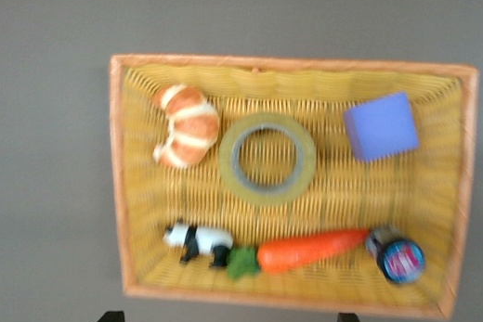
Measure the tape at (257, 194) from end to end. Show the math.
Actual size ≈ 11.4 cm
Edges: (218, 159), (316, 159)
Apparent size = 316 - 218 = 98 px
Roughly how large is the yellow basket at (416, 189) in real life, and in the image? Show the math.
Actual size ≈ 40.3 cm
Edges: (113, 175), (470, 192)
Apparent size = sqrt((470 - 113)^2 + (192 - 175)^2) = 357 px
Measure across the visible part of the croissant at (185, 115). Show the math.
Actual size ≈ 9.4 cm
Edges: (185, 85), (186, 166)
Apparent size = sqrt((186 - 185)^2 + (166 - 85)^2) = 81 px
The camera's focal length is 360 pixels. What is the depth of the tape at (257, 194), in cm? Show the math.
Depth = focal length * actual size / apparent size = 360 * 11.4 / 98 = 41.9 cm
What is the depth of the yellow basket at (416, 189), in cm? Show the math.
Depth = focal length * actual size / apparent size = 360 * 40.3 / 357 = 40.6 cm
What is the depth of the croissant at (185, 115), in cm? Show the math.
Depth = focal length * actual size / apparent size = 360 * 9.4 / 81 = 41.8 cm
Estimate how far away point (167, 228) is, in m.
0.47
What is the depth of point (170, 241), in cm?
46.6
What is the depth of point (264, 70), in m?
0.40
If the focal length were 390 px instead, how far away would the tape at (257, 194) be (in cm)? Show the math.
Depth = focal length * actual size / apparent size = 390 * 11.4 / 98 = 45.4 cm
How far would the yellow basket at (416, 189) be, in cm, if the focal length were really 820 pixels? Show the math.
Depth = focal length * actual size / apparent size = 820 * 40.3 / 357 = 92.6 cm
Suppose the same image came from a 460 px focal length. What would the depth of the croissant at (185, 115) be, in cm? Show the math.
Depth = focal length * actual size / apparent size = 460 * 9.4 / 81 = 53.4 cm
